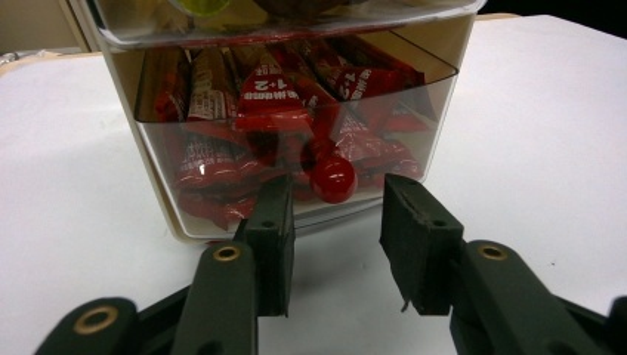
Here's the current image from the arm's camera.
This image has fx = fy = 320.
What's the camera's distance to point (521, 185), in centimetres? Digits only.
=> 19.7
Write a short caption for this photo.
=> A robot gripper reaches toward the round knob of a see-through drawer filled with red packets.
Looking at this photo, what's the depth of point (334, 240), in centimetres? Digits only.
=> 16.5
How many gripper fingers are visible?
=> Two gripper fingers are visible.
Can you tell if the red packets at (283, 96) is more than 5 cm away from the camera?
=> Yes.
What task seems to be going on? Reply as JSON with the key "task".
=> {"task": "opening or closing a drawer by its knob"}
